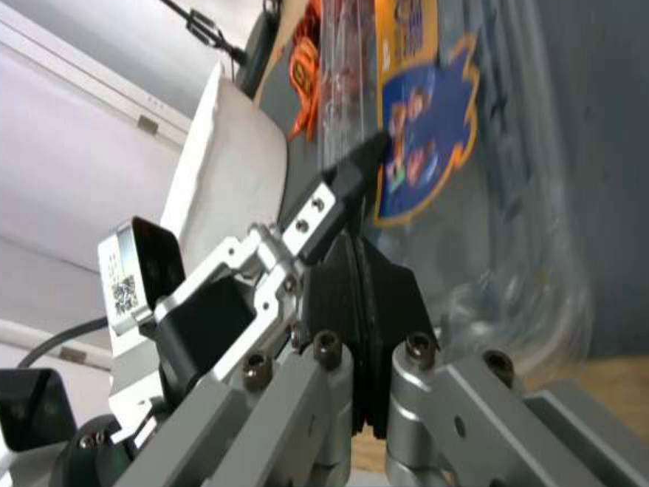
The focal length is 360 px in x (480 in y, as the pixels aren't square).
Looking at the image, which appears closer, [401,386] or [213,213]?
[401,386]

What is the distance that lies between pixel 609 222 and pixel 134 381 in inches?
7.44

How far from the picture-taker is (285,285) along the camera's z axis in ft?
0.482

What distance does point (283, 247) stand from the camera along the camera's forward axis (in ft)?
0.518

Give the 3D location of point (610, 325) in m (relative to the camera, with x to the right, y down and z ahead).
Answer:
(0.086, 0.018, 0.107)

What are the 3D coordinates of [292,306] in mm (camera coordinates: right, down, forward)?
(-14, 20, 149)

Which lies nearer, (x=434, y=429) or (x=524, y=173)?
(x=434, y=429)

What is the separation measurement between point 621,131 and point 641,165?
1.2cm

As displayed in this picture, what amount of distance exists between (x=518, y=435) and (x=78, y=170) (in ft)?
3.449

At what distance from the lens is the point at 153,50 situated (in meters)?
0.949

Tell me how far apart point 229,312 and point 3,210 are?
1.079 meters

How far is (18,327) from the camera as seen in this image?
0.680 meters

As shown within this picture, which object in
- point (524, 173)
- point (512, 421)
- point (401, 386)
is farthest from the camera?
point (524, 173)

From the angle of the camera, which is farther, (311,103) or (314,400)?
(311,103)

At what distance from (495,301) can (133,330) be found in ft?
0.532

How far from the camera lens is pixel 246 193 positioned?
1.128ft

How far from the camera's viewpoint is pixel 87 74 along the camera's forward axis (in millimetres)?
827

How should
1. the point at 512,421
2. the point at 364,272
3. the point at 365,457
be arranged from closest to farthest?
1. the point at 512,421
2. the point at 364,272
3. the point at 365,457

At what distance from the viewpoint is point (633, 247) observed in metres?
0.107

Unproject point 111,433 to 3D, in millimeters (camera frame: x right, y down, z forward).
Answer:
(-95, 64, 159)

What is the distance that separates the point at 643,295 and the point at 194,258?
0.995ft

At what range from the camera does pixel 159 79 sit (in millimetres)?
1018

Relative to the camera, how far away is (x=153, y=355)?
0.536 ft
